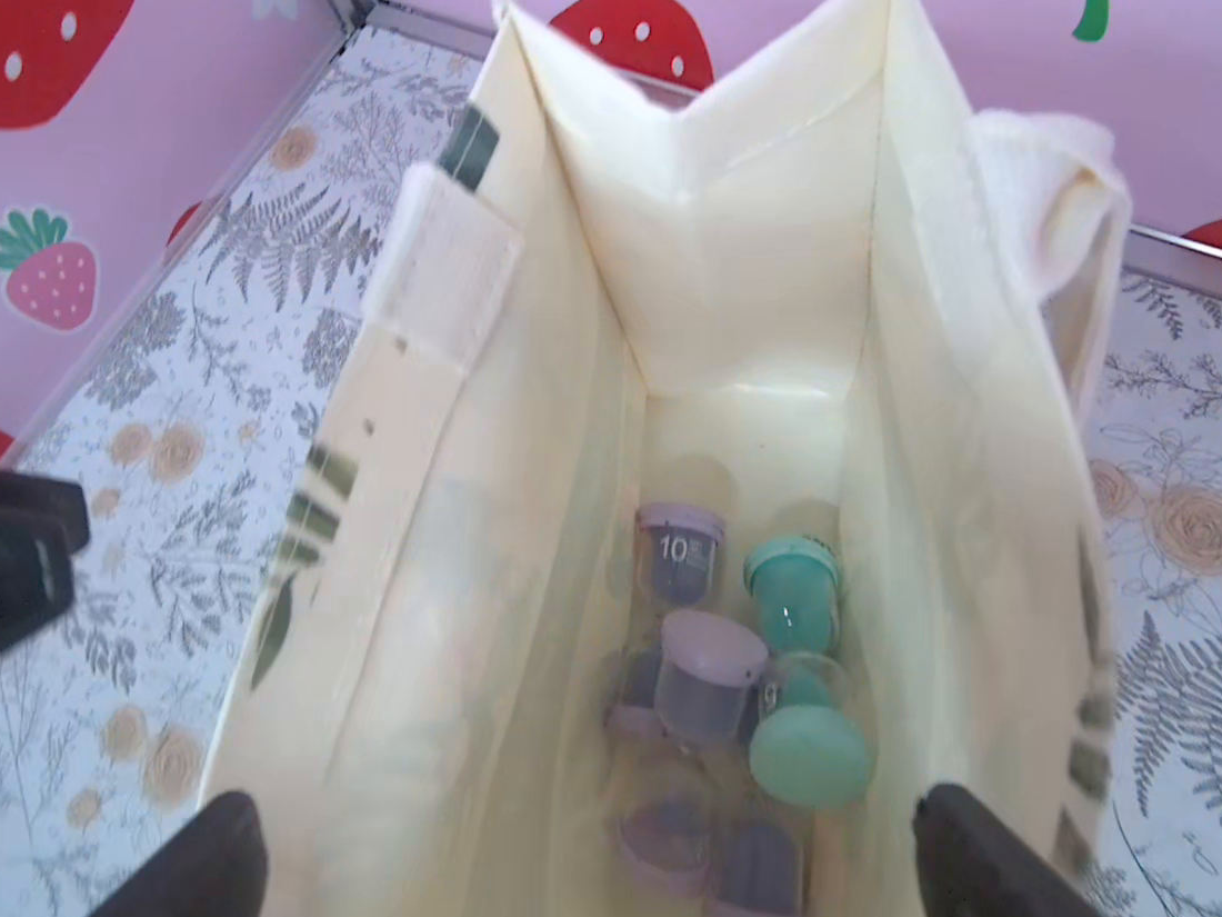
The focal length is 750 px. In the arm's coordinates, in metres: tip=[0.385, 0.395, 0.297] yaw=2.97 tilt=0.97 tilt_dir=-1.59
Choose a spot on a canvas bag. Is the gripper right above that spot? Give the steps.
Canvas bag: pixel (823, 239)
Spot straight below the gripper: (721, 845)
Offset right in the image ≈ 0.054 m
Offset up in the image ≈ 0.151 m
Image right, in the arm's axes = (cos(yaw), sin(yaw)) = (cos(2.97), sin(2.97)) = (-0.985, 0.171)
Image up, in the arm's axes = (-sin(yaw), cos(yaw)) = (-0.171, -0.985)
Move = offset right * image right + offset up * image up = 0.054 * (-0.985, 0.171) + 0.151 * (-0.171, -0.985) = (-0.079, -0.140) m
New position = tip + move = (0.385, 0.395) + (-0.079, -0.140) = (0.306, 0.255) m
Distance to move = sqrt((-0.079)^2 + (-0.140)^2) = 0.161 m
Lined up (within 0.02 m)? 0.161 >= 0.02, so no
